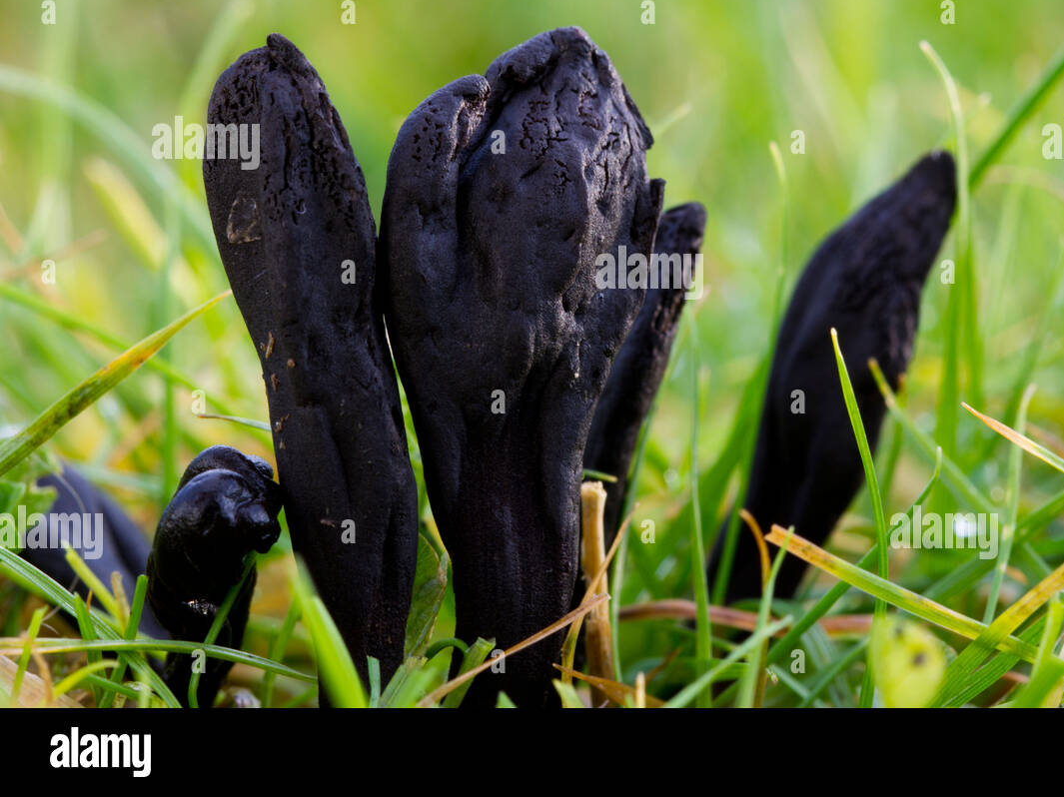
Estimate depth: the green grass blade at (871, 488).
14.9 cm
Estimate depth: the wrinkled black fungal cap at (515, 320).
13.4 cm
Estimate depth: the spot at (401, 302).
13.3 cm
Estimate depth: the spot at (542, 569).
14.1 cm
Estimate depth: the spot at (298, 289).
13.0 cm
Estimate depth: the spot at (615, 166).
13.7 cm
